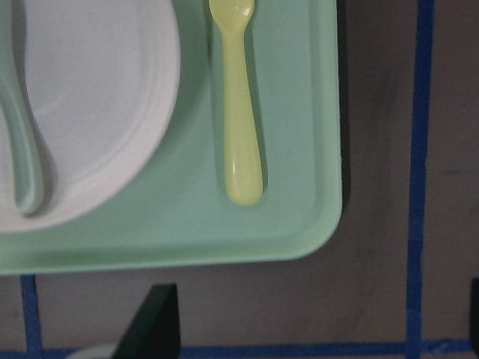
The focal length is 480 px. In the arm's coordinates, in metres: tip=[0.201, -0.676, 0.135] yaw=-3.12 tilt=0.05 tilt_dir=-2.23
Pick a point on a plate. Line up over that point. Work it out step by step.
Plate: pixel (95, 25)
Going straight down, the gripper lands at: (300, 201)
Error right in the image ≈ -0.113 m
Error up in the image ≈ 0.105 m
Image right, in the arm's axes = (cos(yaw), sin(yaw)) = (cos(-3.12), sin(-3.12)) = (-1.000, -0.022)
Image up, in the arm's axes = (-sin(yaw), cos(yaw)) = (0.022, -1.000)
Move = error right * image right + error up * image up = -0.113 * (-1.000, -0.022) + 0.105 * (0.022, -1.000) = (0.115, -0.103) m
Target = tip + move = (0.201, -0.676) + (0.115, -0.103) = (0.316, -0.779) m
Length of the move = sqrt(0.115^2 + (-0.103)^2) = 0.154 m
Lined up to begin with (within 0.02 m)? 0.154 >= 0.02, so no
